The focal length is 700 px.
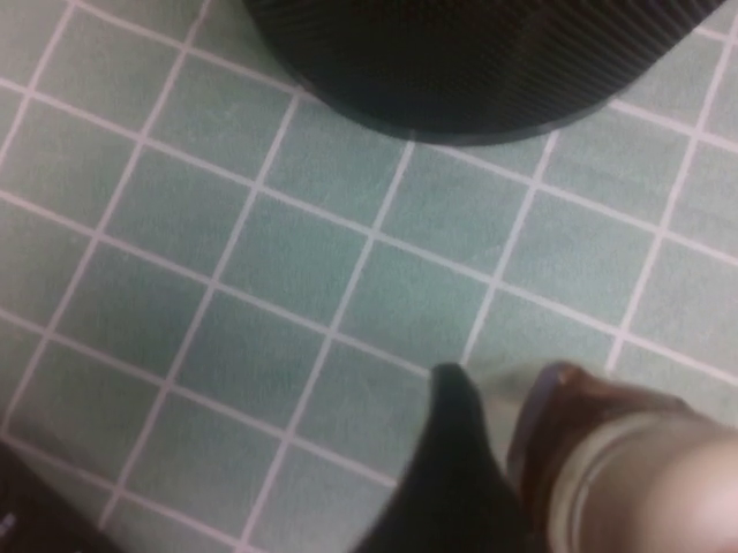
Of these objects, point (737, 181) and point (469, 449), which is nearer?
point (469, 449)

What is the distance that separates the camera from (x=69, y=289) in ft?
0.898

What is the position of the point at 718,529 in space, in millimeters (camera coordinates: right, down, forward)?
(41, 28, 83)

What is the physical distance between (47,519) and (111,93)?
0.168 m

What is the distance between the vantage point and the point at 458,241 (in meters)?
0.267

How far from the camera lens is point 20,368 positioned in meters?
0.269

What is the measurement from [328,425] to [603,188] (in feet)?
0.445

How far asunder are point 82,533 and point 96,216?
0.120 m

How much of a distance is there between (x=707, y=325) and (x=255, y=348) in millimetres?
165

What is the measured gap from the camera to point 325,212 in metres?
0.272

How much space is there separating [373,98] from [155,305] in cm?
11.4

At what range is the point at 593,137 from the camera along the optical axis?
0.267m

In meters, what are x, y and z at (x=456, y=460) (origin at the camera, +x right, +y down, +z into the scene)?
(0.011, 0.020, 0.085)

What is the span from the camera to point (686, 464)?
88 millimetres

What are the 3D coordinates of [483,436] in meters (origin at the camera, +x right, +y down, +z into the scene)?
(0.015, 0.019, 0.092)

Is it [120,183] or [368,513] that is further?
[120,183]

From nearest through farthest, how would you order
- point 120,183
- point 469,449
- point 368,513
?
point 469,449, point 368,513, point 120,183

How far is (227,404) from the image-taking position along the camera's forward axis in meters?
0.261

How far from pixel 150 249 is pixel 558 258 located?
0.514ft

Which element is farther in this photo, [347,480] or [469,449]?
[347,480]

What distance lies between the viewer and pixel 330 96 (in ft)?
0.874

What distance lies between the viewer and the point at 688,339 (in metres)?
0.252

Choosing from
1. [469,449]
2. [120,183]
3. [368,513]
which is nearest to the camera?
[469,449]
